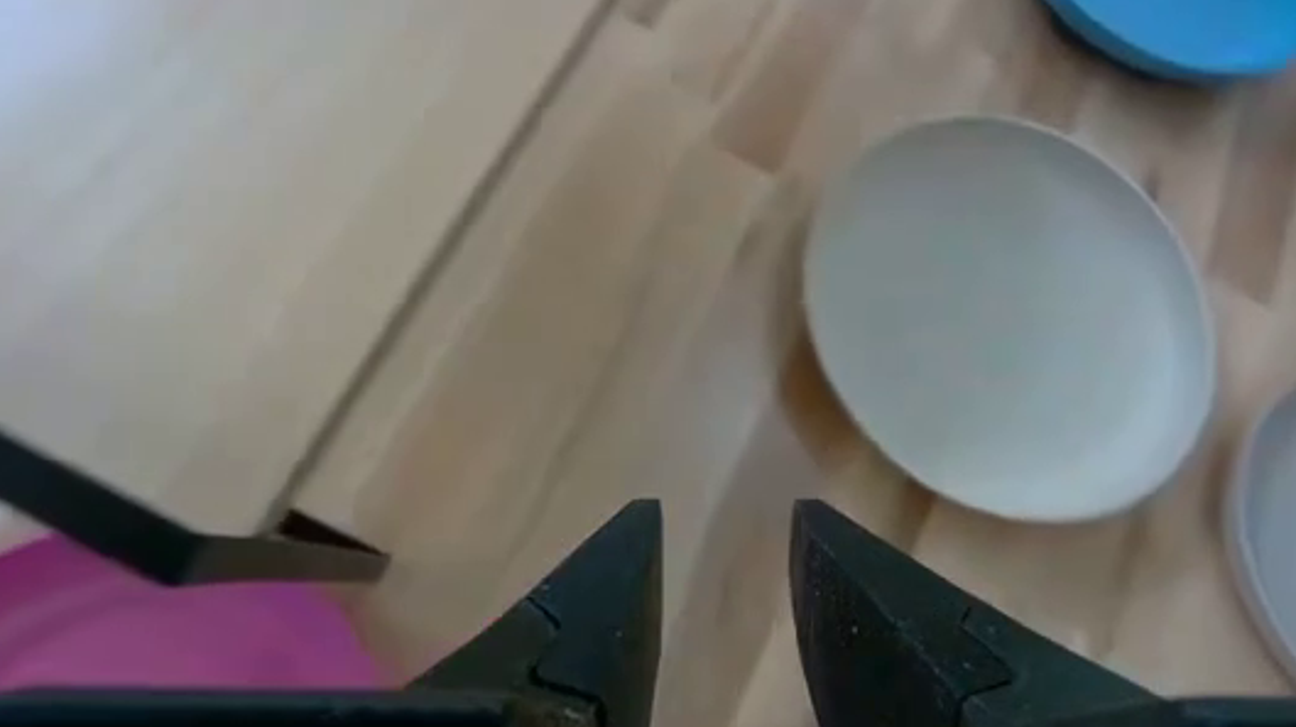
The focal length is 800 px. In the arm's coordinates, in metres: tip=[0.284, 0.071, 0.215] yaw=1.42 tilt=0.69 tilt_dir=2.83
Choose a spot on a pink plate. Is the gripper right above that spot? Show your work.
Pink plate: at (40, 620)
Going straight down, the gripper lands at: (619, 628)
Gap right in the image ≈ -0.214 m
Gap up in the image ≈ 0.002 m
Image right, in the arm's axes = (cos(yaw), sin(yaw)) = (cos(1.42), sin(1.42)) = (0.150, 0.989)
Image up, in the arm's axes = (-sin(yaw), cos(yaw)) = (-0.989, 0.150)
Move = gap right * image right + gap up * image up = -0.214 * (0.150, 0.989) + 0.002 * (-0.989, 0.150) = (-0.034, -0.211) m
Goal = tip + move = (0.284, 0.071) + (-0.034, -0.211) = (0.250, -0.140) m
Length of the move = sqrt((-0.034)^2 + (-0.211)^2) = 0.214 m
Lined up (within 0.02 m)? 0.214 >= 0.02, so no
